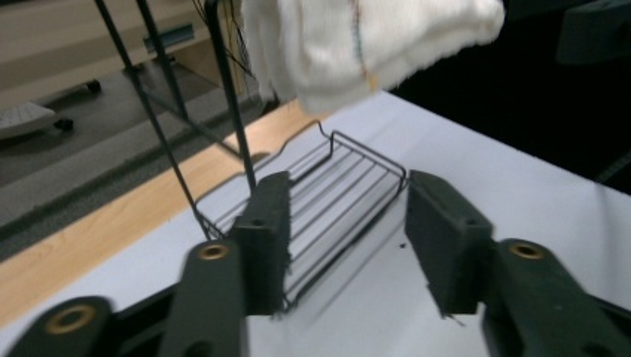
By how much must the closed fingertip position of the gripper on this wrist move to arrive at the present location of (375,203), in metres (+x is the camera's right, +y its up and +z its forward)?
(0.062, -0.022, 0.275)

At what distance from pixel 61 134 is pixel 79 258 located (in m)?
1.429

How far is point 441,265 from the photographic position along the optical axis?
7.9cm

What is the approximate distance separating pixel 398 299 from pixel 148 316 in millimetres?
279

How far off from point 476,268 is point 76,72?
141.4cm

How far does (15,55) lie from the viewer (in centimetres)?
98.2

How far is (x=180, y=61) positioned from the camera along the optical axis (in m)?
1.890

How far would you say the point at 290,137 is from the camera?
480 millimetres

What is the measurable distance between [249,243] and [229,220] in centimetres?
30.7

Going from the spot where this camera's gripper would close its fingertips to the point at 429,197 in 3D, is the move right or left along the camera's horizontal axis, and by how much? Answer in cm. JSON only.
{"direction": "right", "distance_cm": 2.0}

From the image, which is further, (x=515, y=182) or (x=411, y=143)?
(x=411, y=143)

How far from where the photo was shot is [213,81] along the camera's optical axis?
5.754 feet

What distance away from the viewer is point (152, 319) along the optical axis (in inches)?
2.53

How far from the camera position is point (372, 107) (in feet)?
1.749

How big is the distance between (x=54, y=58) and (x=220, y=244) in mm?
1352

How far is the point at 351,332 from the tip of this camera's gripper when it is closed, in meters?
0.213

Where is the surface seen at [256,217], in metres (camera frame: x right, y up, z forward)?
(-0.014, -0.009, 0.077)

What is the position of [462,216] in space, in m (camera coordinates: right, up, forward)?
(0.033, -0.009, 0.074)

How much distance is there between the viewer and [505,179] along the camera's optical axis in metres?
0.419

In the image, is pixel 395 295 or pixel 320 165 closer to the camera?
pixel 395 295

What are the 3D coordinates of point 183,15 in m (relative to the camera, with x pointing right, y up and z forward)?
(-0.533, 0.659, 1.294)

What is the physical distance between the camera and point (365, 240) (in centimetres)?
35.1

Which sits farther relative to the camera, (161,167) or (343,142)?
(161,167)

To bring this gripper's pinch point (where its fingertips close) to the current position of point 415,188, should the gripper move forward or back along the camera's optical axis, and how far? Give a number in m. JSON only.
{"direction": "back", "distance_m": 0.021}

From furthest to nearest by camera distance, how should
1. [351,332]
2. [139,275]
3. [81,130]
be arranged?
[81,130]
[139,275]
[351,332]

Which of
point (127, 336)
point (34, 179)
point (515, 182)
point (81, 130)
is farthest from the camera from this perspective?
point (81, 130)

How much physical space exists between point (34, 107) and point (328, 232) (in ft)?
5.457
